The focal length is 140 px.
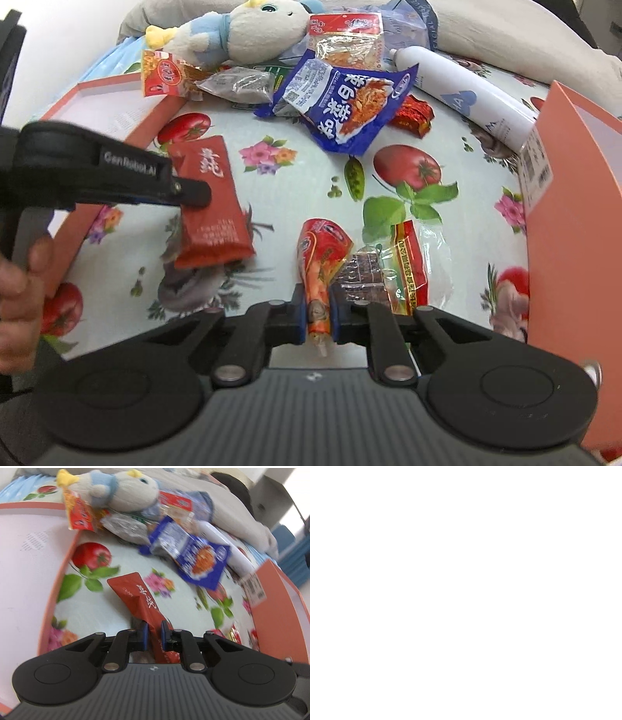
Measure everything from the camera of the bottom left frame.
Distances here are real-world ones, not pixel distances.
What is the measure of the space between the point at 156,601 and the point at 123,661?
0.156 meters

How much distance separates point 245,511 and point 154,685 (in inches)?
40.28

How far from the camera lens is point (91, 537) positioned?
24.0 centimetres

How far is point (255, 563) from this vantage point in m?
0.525

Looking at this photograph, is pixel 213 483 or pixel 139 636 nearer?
pixel 139 636

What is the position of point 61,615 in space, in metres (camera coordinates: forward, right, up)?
(0.147, -0.113, -0.032)

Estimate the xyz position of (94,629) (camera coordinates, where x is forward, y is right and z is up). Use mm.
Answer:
(157, -72, -48)

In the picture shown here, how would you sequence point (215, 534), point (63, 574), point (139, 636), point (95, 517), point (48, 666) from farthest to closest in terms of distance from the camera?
point (215, 534)
point (95, 517)
point (63, 574)
point (139, 636)
point (48, 666)

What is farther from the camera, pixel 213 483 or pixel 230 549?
pixel 213 483

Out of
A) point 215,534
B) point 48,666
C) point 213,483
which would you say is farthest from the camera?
point 213,483

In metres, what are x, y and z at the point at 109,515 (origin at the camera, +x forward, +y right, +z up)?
(0.250, -0.090, 0.147)

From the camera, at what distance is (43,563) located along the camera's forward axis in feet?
0.551

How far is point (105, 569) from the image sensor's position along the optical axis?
8.40 inches

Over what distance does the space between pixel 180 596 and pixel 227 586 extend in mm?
161

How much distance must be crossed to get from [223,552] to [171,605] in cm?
16.3

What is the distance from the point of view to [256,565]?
51.7 centimetres

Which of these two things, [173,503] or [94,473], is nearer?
[94,473]

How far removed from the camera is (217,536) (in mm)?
360

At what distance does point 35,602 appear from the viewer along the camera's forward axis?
13.7 centimetres

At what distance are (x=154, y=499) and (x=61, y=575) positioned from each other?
0.268 metres

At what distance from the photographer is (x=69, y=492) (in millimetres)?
163

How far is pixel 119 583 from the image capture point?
0.170 metres

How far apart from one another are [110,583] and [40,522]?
226 millimetres
